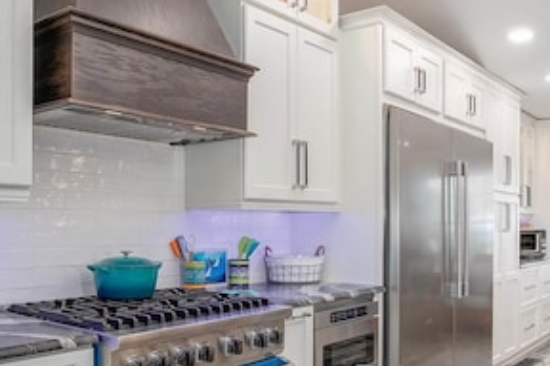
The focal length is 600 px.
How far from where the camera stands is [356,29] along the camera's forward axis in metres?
3.42

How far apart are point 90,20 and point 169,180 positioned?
102 centimetres

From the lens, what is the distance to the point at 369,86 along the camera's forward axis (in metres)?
3.36

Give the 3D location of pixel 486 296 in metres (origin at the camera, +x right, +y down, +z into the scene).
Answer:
(1.44, 0.81, 4.31)

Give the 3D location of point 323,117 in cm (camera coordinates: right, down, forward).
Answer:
(24, -33, 323)

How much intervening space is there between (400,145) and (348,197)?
38 centimetres

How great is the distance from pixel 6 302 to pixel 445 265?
102 inches

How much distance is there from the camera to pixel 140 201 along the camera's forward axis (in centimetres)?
264

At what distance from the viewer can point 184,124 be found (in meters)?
2.30

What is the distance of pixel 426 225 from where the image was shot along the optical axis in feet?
11.6

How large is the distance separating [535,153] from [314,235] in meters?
4.82

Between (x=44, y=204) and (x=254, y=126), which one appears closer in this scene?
(x=44, y=204)

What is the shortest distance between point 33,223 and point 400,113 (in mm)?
2053

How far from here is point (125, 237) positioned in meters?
2.55

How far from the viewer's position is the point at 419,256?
3439mm

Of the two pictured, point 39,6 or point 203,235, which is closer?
point 39,6

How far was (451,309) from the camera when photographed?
12.4 feet

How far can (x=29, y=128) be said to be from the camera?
1.87 m

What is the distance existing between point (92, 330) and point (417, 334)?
7.11 feet

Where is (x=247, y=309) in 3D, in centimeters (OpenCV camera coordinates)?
(-11, 49, 225)

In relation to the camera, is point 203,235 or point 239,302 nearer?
point 239,302
